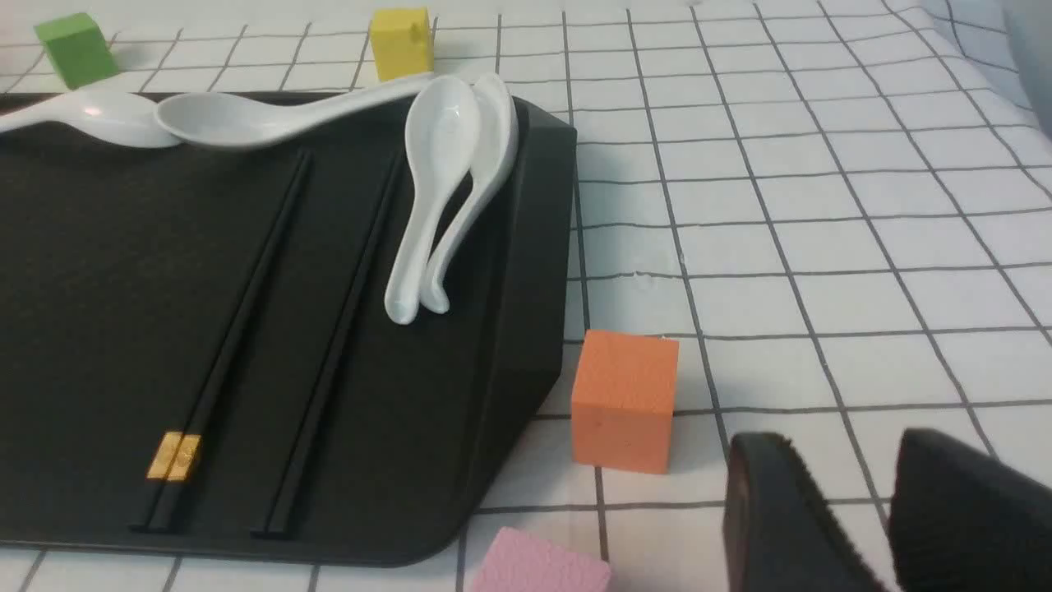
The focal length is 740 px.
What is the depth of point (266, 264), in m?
0.315
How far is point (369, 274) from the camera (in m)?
0.308
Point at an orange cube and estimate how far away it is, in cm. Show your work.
Pixel: (622, 401)
Endpoints: (616, 468), (629, 334)
Span in pixels = sqrt((629 - 616)**2 + (468 - 334)**2) = 135 px
Actual span ~ 4.2 cm
Distance from the camera = focal length * actual span / span in pixels = 740 * 4.2 / 135 = 23.0 cm
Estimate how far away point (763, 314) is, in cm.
28.3
